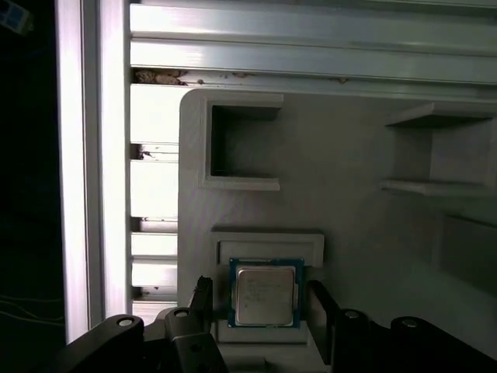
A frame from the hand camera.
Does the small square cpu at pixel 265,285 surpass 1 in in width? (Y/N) Y.
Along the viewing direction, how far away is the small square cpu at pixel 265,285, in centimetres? Approximately 15.4 cm.
